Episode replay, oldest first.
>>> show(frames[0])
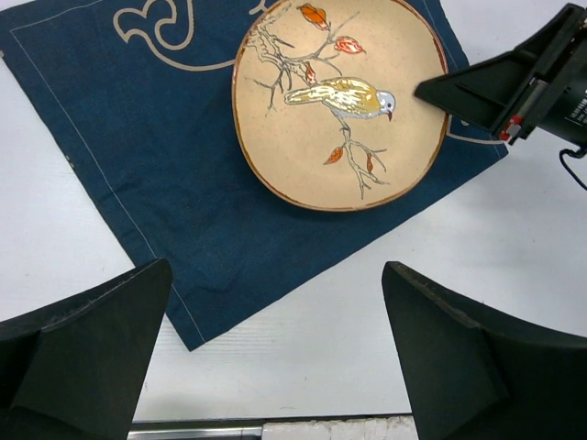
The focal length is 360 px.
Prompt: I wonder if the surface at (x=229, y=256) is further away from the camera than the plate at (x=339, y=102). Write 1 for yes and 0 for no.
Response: 1

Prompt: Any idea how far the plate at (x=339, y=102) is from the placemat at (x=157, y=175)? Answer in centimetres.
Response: Roughly 19.0 centimeters

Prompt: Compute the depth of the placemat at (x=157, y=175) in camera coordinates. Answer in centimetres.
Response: Roughly 35.5 centimeters

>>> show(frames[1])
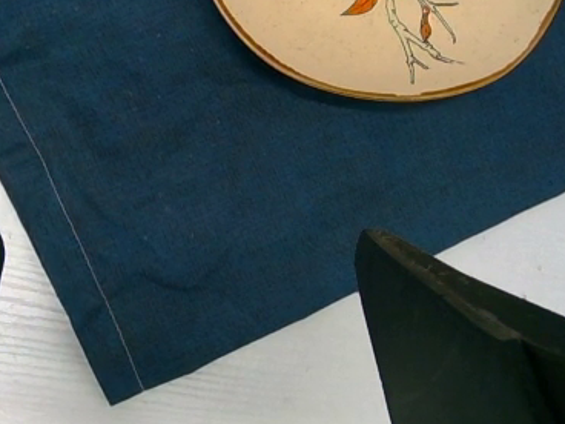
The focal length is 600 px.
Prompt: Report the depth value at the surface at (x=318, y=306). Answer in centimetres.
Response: Roughly 31.5 centimeters

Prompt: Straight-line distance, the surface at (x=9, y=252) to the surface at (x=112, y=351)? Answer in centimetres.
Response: Roughly 6.9 centimeters

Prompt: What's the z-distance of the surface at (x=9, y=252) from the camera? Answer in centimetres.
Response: Roughly 27.7 centimeters

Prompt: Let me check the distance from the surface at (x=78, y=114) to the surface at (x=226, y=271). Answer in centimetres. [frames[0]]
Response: Roughly 20.8 centimeters

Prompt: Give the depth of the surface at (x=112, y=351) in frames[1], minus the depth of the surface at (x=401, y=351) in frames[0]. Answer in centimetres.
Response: 16.3 centimeters

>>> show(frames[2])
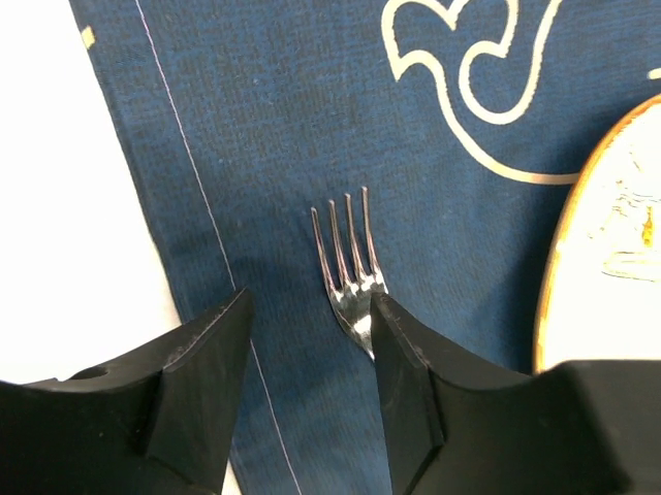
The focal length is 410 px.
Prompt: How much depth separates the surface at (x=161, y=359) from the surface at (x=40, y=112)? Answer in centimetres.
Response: Roughly 4.7 centimeters

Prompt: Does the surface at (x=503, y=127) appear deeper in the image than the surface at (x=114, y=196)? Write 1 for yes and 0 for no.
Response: 1

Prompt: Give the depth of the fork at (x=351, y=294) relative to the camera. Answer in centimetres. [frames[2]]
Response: Roughly 16.4 centimeters

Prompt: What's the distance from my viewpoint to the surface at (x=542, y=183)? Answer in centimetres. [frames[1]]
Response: Roughly 34.1 centimeters

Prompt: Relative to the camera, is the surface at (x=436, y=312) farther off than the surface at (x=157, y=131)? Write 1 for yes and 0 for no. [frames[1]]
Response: 0

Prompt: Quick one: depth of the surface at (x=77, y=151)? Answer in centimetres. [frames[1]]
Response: Roughly 27.9 centimeters

